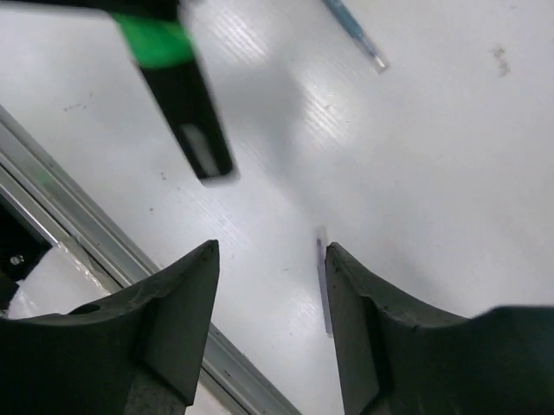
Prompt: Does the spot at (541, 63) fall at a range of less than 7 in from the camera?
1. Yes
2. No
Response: 2

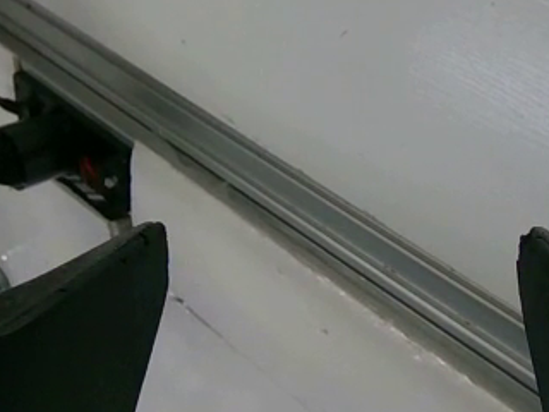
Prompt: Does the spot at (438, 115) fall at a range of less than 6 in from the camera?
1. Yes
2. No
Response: 2

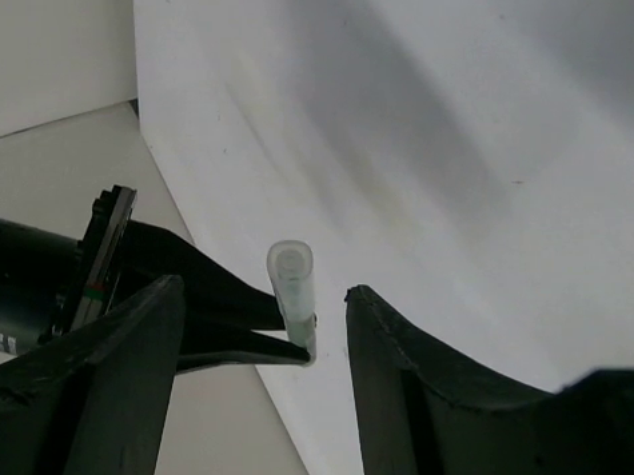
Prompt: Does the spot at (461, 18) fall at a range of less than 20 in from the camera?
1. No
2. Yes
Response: 2

